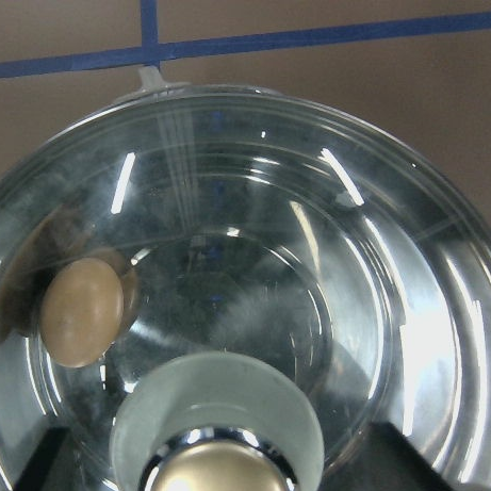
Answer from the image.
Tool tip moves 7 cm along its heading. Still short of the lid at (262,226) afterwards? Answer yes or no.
yes
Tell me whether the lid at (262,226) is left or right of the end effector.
right
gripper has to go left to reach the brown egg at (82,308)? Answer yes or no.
yes
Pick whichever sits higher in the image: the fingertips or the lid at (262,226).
the lid at (262,226)
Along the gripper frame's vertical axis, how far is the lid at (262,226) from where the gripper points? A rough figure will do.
up by 6 cm
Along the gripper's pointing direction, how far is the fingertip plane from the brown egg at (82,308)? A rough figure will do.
about 9 cm
